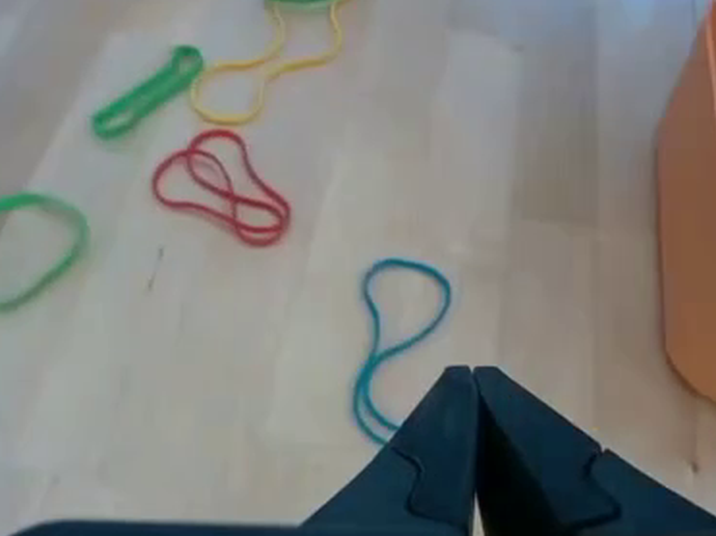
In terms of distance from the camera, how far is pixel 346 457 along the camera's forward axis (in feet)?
0.830

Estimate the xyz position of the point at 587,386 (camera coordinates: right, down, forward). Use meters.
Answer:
(0.104, 0.054, 0.274)

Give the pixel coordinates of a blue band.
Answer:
[398,336]

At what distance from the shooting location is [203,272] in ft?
0.957

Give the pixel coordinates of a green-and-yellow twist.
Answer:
(267, 68)

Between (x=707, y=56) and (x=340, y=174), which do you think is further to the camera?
(x=340, y=174)

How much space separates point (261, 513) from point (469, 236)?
0.528 feet

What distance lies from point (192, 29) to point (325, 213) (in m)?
0.148

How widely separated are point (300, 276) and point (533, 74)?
19.5cm

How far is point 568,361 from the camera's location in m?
0.280

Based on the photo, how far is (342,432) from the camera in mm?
258

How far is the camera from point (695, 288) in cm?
25.1

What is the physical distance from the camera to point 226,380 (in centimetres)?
26.6

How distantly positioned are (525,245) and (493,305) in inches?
1.56

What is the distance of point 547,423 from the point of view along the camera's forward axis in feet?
0.262

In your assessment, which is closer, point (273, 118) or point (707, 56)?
point (707, 56)

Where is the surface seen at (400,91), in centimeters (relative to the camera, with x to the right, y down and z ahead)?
(2.5, -10.0, 35.7)

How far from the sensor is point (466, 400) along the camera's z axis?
3.48 inches

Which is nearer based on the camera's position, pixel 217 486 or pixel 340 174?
pixel 217 486
